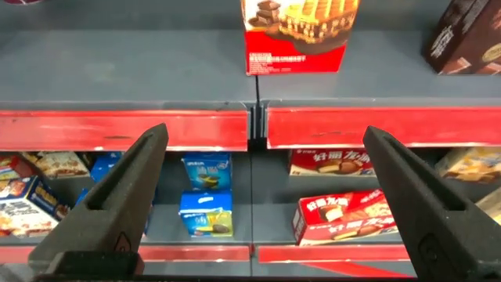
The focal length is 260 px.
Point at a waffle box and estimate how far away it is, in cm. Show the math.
Pixel: (298, 30)
Edges: (245, 37), (347, 37)
Apparent size = 347 - 245 = 102 px
Real size: about 9.4 cm
Depth = focal length * real size / apparent size = 260 * 9.4 / 102 = 24.0 cm
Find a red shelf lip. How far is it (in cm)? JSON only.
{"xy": [204, 129], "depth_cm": 24.4}
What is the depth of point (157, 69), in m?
0.273
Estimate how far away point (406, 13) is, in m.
0.345
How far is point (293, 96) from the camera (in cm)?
24.0
